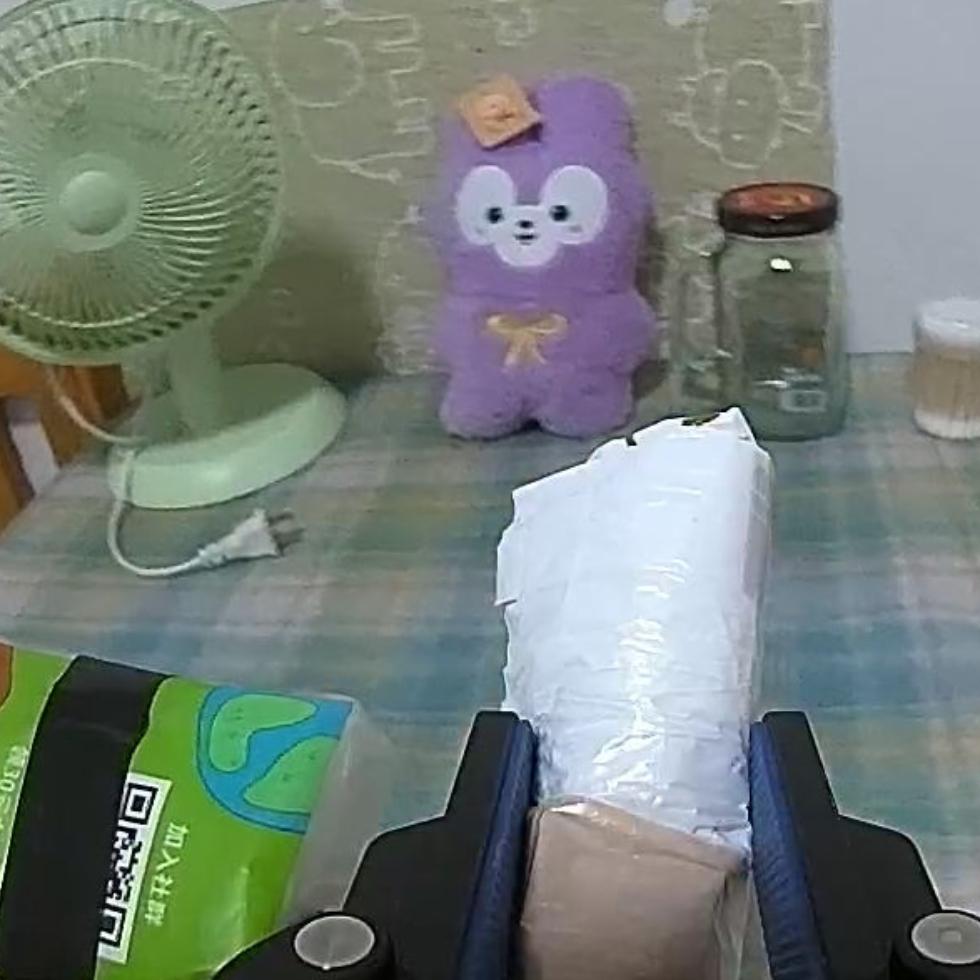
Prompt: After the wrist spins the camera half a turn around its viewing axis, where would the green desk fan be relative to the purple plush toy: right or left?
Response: Right.

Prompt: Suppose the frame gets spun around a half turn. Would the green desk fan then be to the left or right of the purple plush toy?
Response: Right.

